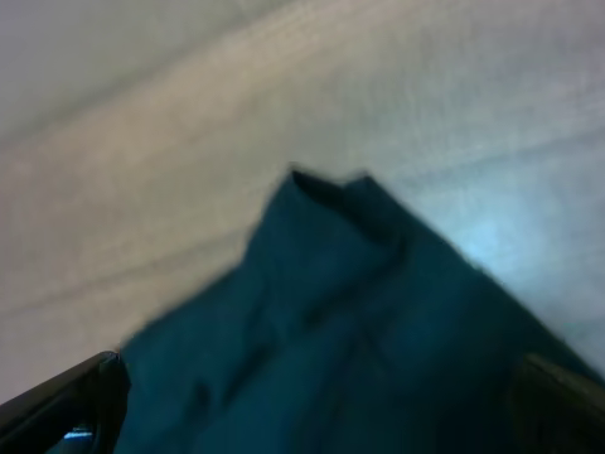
To center on the black fabric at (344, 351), the arm must translate right.
Moving straight along its axis, the tool tip reaches the level of the black fabric after 10.5 centimetres.
